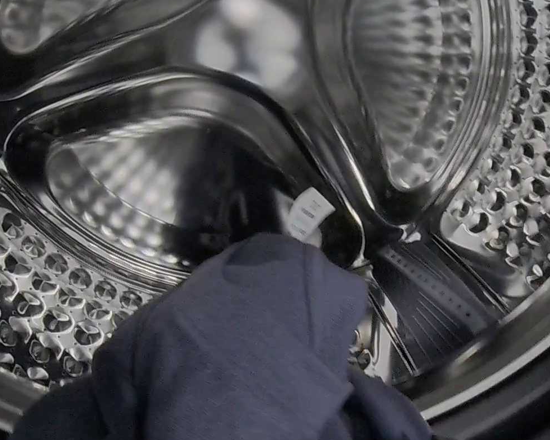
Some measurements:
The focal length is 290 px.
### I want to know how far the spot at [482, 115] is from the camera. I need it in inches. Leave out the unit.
10.6

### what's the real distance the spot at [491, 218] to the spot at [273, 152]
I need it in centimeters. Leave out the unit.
21.6

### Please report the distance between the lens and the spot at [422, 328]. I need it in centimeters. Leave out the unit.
21.1

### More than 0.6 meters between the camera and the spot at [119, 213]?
no

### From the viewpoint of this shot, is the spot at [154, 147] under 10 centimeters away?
no

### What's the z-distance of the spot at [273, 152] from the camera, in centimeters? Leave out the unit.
26.3

